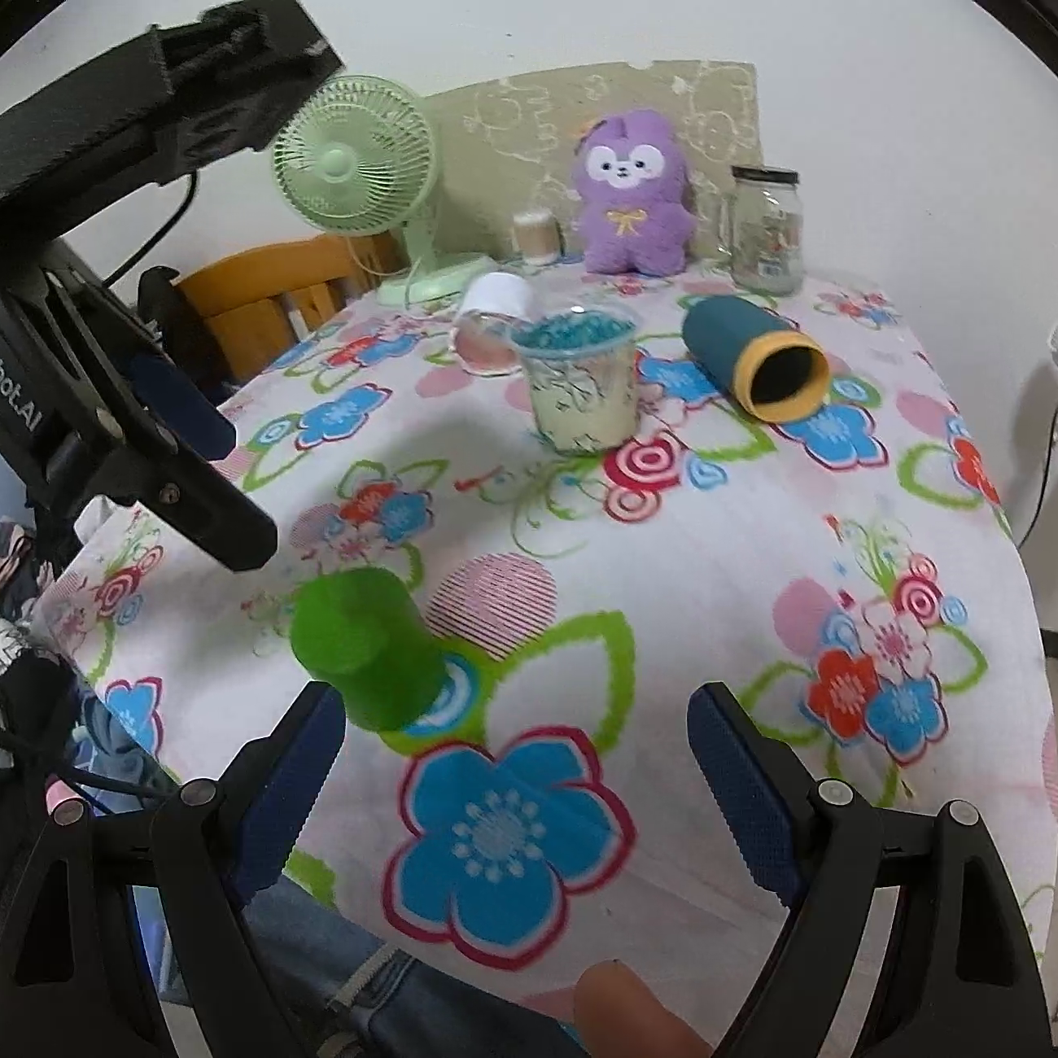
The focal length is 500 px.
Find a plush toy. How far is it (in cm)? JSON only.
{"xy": [629, 174], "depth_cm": 43.2}
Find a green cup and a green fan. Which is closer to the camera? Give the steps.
Green cup: pixel (357, 633), depth: about 16.8 cm
Green fan: pixel (357, 159), depth: about 40.1 cm
Compare the depths: 16.8 < 40.1
Answer: green cup
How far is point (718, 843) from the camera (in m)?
0.14
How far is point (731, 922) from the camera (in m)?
0.12
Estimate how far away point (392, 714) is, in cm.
18.2
